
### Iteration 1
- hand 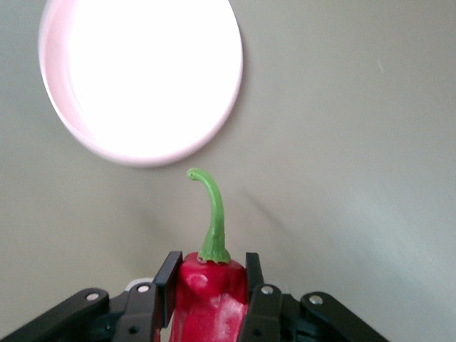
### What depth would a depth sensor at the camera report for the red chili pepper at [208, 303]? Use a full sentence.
In this image, the depth of the red chili pepper at [208, 303] is roughly 0.133 m.

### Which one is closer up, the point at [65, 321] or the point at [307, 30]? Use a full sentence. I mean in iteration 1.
Between the point at [65, 321] and the point at [307, 30], the lens is nearest to the point at [65, 321].


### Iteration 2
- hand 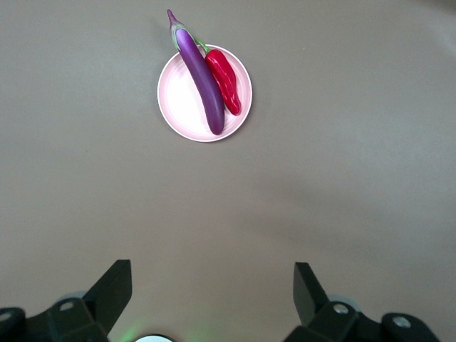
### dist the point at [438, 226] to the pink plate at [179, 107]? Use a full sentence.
Going straight from the point at [438, 226] to the pink plate at [179, 107] covers 0.664 m.

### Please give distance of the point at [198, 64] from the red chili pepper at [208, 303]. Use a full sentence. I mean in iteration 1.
The Euclidean distance from the point at [198, 64] to the red chili pepper at [208, 303] measures 0.219 m.

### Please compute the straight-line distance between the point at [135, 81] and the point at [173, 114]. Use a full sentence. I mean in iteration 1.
A straight line from the point at [135, 81] to the point at [173, 114] would be 0.052 m long.

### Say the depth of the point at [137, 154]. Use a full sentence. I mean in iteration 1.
The point at [137, 154] appears at a camera distance of 0.279 m.

